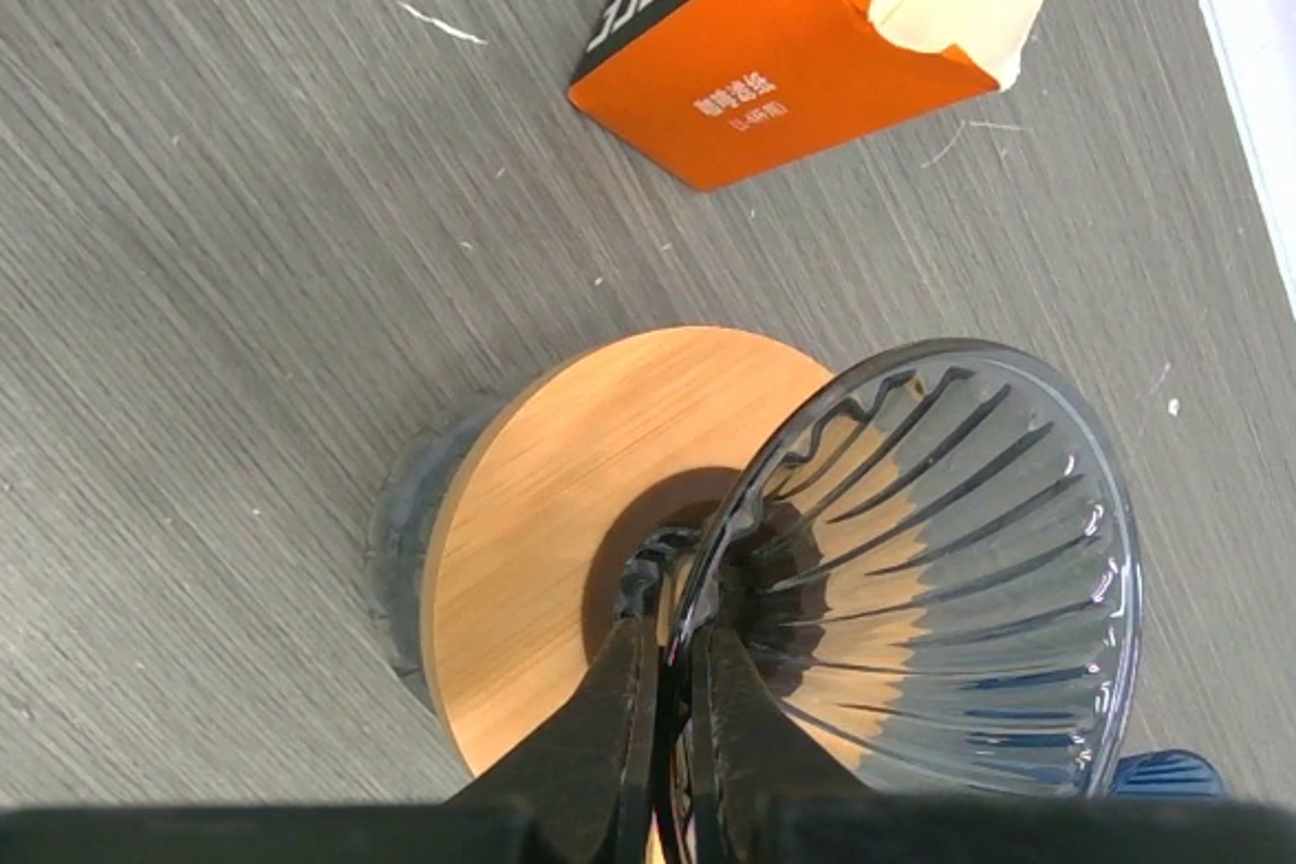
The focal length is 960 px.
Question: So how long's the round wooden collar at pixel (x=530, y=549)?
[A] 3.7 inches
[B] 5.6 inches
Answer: [A] 3.7 inches

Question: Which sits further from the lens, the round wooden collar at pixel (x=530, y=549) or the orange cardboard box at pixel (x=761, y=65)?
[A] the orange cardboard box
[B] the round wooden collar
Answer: [A] the orange cardboard box

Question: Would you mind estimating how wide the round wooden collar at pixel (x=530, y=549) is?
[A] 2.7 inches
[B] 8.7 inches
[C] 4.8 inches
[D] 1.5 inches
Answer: [D] 1.5 inches

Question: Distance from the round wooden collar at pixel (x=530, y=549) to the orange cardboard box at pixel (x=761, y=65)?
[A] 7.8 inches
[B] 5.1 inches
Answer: [B] 5.1 inches

